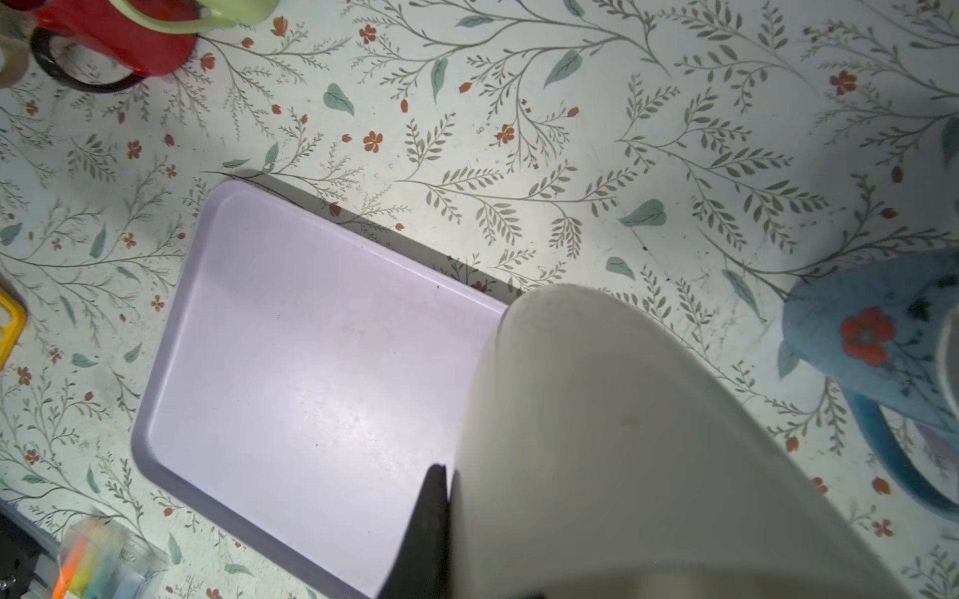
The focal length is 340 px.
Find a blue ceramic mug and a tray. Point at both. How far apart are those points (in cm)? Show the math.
Blue ceramic mug: at (860, 327), depth ≈ 16.6 cm
Tray: at (304, 404), depth ≈ 28.8 cm
Gap in the image plane ≈ 34.1 cm
Depth gap = 28.8 - 16.6 = 12.2 cm
Straight-line distance = √(gap in the image plane² + depth gap²) = √(34.1² + 12.2²) = 36.2 cm
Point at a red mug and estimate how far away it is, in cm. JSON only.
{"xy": [151, 53], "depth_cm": 27.7}
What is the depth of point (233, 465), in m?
0.302
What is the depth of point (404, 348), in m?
0.272
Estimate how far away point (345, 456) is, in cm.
28.3
